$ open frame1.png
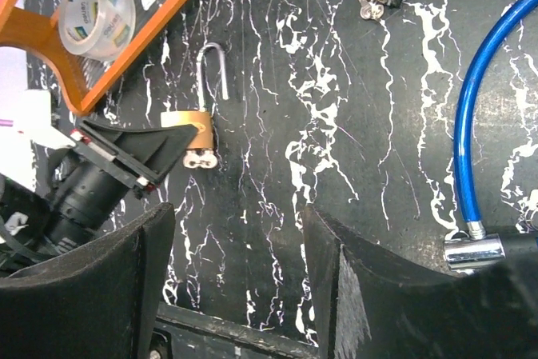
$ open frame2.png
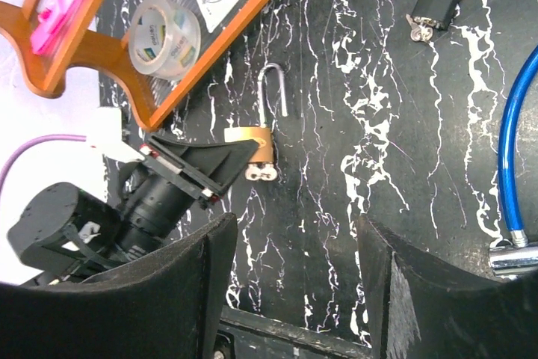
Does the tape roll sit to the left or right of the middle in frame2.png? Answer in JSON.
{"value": "left"}
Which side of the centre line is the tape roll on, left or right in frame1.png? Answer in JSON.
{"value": "left"}
